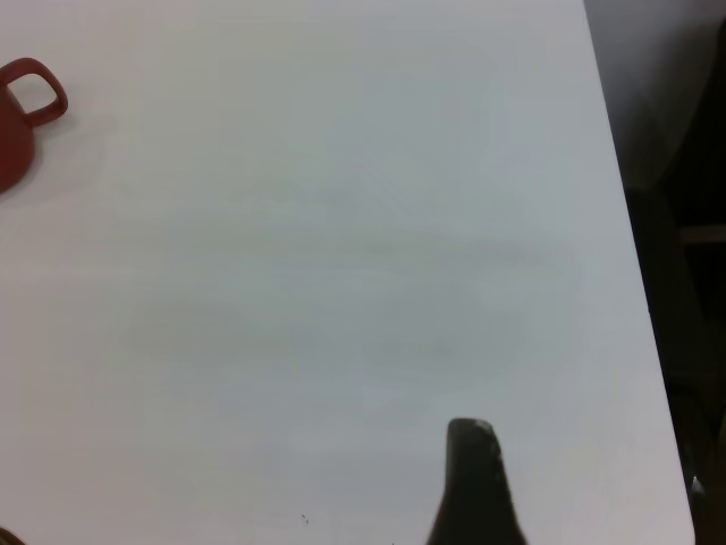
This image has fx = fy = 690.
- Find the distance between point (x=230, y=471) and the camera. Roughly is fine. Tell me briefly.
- In camera coordinates, point (x=230, y=471) has a depth of 0.45 m.
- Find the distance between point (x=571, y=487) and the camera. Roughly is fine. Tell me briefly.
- In camera coordinates, point (x=571, y=487) has a depth of 0.46 m.
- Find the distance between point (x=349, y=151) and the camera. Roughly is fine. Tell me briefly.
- In camera coordinates, point (x=349, y=151) has a depth of 0.59 m.
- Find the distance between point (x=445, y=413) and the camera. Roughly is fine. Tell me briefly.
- In camera coordinates, point (x=445, y=413) has a depth of 0.48 m.
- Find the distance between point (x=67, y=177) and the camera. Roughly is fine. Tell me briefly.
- In camera coordinates, point (x=67, y=177) has a depth of 0.56 m.
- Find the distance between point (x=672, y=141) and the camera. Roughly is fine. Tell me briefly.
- In camera coordinates, point (x=672, y=141) has a depth of 1.09 m.
